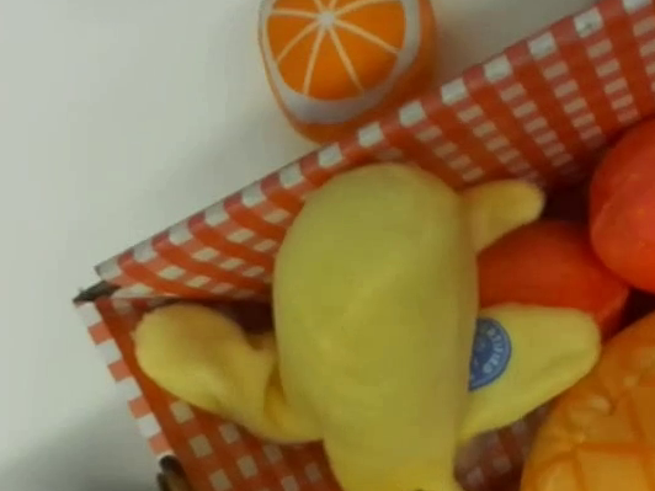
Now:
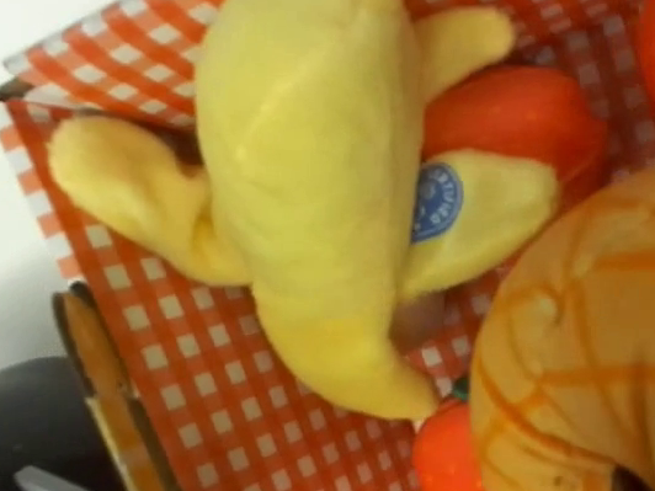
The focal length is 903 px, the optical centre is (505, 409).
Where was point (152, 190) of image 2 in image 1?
[227, 366]
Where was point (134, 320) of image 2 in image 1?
[218, 484]
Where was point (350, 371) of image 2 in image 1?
out of view
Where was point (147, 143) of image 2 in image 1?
[219, 323]
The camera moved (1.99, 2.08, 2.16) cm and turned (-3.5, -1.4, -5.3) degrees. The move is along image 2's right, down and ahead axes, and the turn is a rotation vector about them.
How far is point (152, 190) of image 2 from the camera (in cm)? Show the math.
Same point in image 1: (227, 366)
Lens distortion: small
With the camera's turn undone = (227, 366) rotated by (3.5, 1.4, 5.3) degrees = (257, 287)
Shift in x = 257 - 152 = 105 px
Pixels from centre = 257 - 505 = -248 px
Depth = (focal length * move right - pixels from centre * move ahead) / shift = (903 * 1.99 - (-248) * 2.16) / 105 = (1796.97 - (-535.68)) / 105 = 2332.65 / 105 = 22.2 cm
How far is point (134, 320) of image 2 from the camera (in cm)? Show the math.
Same point in image 1: (218, 484)
Lens distortion: small
With the camera's turn undone = (218, 484) rotated by (3.5, 1.4, 5.3) degrees = (240, 403)
Shift in x = 240 - 134 = 106 px
Pixels from centre = 240 - 505 = -265 px
Depth = (focal length * move right - pixels from centre * move ahead) / shift = (903 * 1.99 - (-265) * 2.16) / 106 = (1796.97 - (-572.4)) / 106 = 2369.37 / 106 = 22.4 cm
